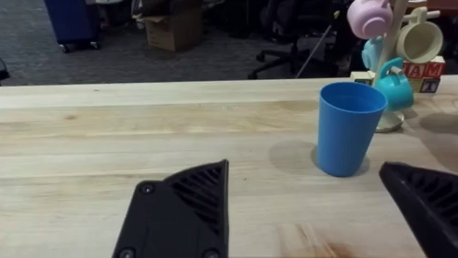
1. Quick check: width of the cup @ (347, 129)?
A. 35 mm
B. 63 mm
B
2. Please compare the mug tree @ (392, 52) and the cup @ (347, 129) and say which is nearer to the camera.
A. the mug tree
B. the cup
B
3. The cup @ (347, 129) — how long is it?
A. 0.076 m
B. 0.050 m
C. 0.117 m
C
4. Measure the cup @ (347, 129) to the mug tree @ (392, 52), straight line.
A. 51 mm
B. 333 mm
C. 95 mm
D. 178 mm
D
